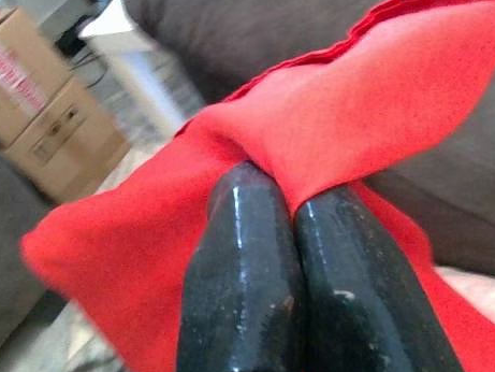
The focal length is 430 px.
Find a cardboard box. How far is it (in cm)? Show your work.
Pixel: (72, 146)
Endpoints: (36, 184), (105, 111)
Apparent span = √((105 − 36)² + (184 − 111)²) = 100 px
Real span ≈ 23.5 cm
Distance = focal length × real span / apparent span = 430 × 23.5 / 100 = 101.0 cm
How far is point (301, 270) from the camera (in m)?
0.061
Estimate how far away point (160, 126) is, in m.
1.018
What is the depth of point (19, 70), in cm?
90.1
